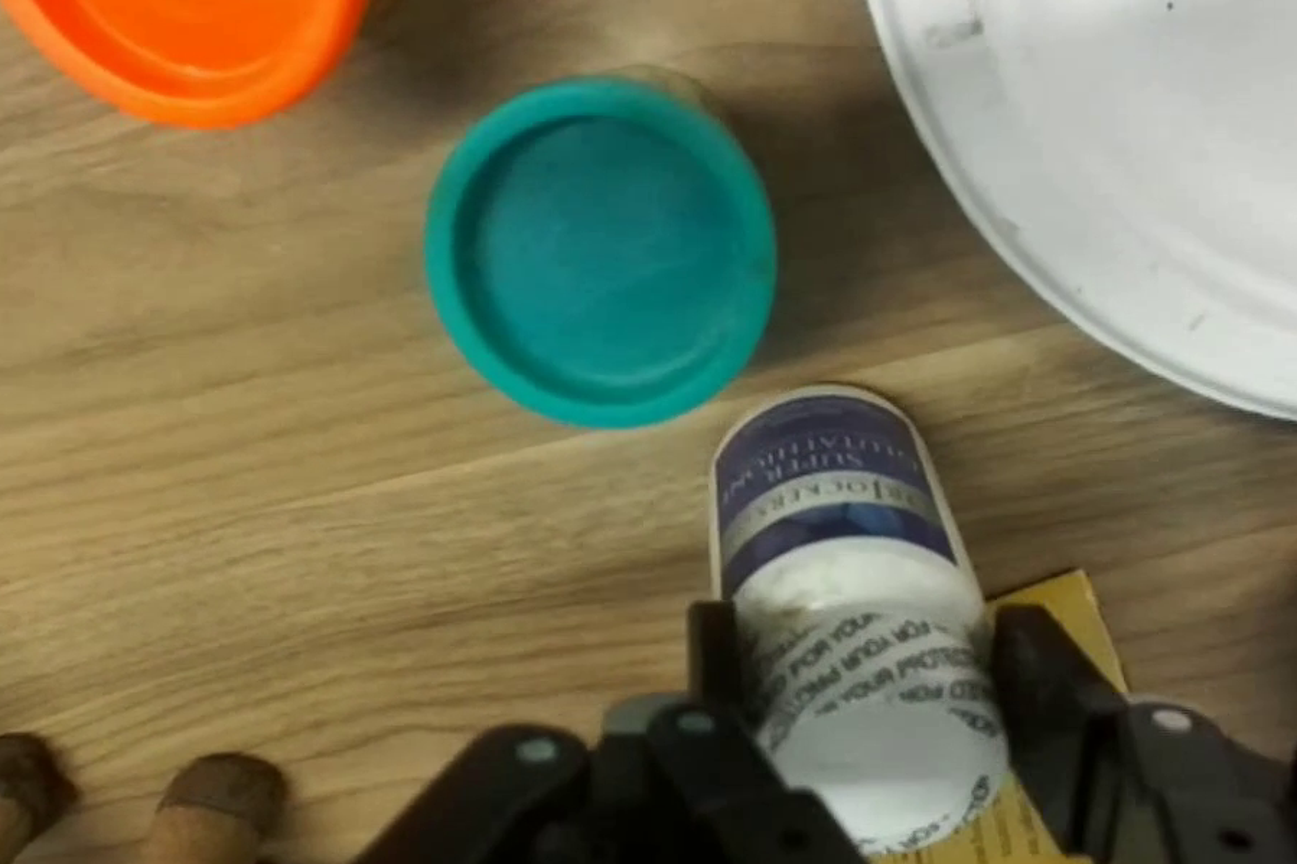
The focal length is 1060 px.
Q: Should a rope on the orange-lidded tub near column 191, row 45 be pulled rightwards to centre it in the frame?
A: yes
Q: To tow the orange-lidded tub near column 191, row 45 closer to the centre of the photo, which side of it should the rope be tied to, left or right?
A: right
